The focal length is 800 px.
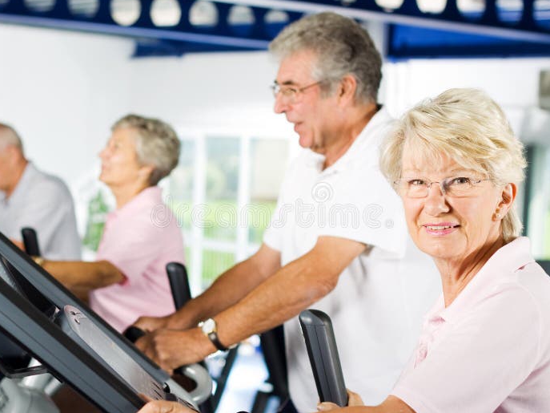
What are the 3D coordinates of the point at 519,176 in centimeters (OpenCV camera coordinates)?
(43, -5, 142)

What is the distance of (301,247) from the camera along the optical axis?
7.71 feet

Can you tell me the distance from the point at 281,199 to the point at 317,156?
0.67ft

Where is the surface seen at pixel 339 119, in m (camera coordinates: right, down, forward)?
(0.18, -0.25, 2.31)

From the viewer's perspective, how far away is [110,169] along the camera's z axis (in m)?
3.06

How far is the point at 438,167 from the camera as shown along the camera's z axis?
140 cm

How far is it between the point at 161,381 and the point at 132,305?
129 centimetres

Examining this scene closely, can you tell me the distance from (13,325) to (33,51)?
10.1 meters

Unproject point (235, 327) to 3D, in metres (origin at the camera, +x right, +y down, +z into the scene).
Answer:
(-0.10, 0.30, 2.02)

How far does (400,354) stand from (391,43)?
16.4ft

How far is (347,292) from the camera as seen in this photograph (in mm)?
2249

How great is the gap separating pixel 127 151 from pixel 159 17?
624 centimetres

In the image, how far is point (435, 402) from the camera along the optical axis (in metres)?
1.23

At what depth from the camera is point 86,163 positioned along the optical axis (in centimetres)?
1094

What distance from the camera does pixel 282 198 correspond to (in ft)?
8.45

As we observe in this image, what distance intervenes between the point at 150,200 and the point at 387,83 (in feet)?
14.7

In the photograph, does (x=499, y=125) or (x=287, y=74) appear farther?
(x=287, y=74)

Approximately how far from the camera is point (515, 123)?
684cm

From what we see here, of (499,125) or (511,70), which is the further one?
(511,70)

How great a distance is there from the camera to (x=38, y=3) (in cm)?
428

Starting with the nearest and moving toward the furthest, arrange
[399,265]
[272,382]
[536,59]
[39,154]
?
[399,265] < [272,382] < [536,59] < [39,154]

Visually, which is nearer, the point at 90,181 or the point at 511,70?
the point at 511,70

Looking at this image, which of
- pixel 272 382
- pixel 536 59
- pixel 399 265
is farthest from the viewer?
pixel 536 59
